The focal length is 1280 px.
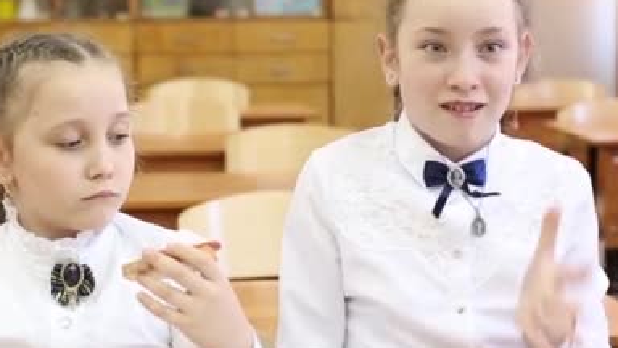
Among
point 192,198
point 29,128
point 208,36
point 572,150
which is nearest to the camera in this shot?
point 29,128

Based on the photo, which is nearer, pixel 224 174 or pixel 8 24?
pixel 224 174

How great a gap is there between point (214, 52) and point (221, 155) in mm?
2695

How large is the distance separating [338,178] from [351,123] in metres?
5.45

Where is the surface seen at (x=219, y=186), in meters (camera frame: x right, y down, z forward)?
(-0.26, 0.04, 3.72)

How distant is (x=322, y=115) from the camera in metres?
7.23

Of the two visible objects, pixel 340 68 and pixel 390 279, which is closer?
pixel 390 279

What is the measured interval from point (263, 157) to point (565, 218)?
259 centimetres

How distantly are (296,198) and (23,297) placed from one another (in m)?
0.40

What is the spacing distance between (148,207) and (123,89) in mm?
1928

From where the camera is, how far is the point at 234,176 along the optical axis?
389cm

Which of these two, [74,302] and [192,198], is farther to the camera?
[192,198]

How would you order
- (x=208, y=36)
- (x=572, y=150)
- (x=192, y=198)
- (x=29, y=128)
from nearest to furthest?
(x=29, y=128), (x=192, y=198), (x=572, y=150), (x=208, y=36)

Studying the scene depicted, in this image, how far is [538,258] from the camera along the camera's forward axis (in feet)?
4.15

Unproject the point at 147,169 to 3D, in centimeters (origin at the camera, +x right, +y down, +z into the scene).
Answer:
(-55, -1, 438)

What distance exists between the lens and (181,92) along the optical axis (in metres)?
6.07

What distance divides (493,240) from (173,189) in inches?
81.1

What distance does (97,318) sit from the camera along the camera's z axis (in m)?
1.60

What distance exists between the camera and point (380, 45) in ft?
5.78

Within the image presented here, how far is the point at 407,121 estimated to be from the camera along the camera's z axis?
1.74 metres

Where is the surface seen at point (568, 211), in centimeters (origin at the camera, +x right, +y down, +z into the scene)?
(35, 5, 173)

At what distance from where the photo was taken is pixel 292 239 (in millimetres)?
1756

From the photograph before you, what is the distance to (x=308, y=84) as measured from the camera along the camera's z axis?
285 inches
